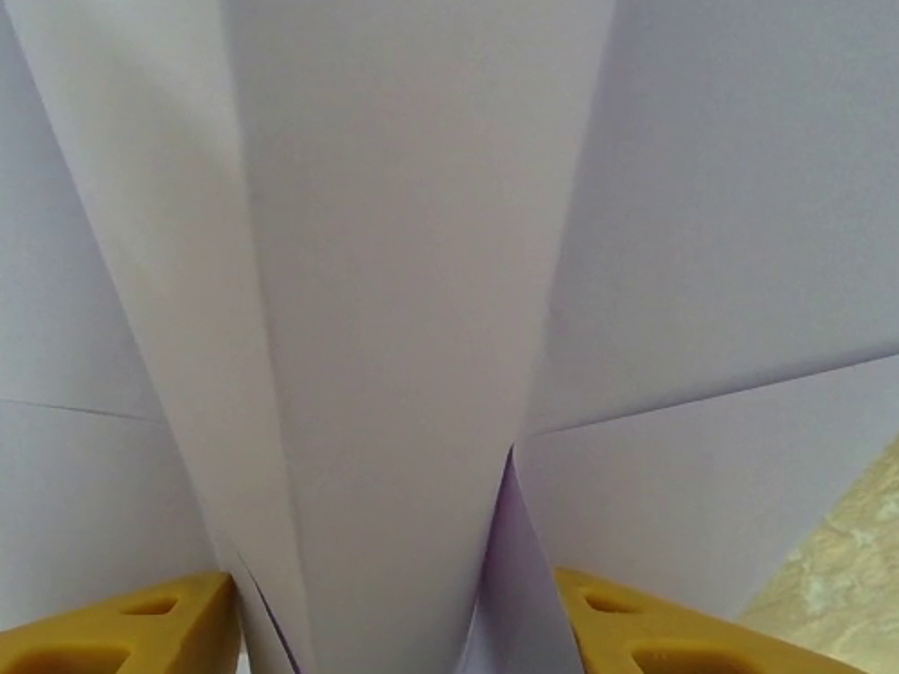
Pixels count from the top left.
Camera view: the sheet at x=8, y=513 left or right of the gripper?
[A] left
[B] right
A

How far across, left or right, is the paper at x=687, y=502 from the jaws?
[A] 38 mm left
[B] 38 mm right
B

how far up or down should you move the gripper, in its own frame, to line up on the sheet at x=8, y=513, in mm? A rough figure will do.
10 mm up

